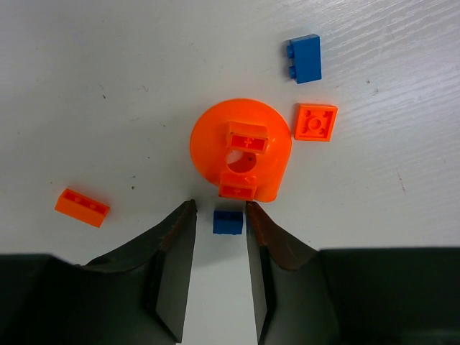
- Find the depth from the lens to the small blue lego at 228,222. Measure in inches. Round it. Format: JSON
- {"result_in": 6}
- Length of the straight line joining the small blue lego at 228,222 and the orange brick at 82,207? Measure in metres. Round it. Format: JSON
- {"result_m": 0.07}
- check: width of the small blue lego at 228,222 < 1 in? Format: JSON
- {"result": true}
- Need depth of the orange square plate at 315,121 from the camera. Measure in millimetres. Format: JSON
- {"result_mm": 123}
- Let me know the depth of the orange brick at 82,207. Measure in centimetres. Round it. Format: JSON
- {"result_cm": 14}
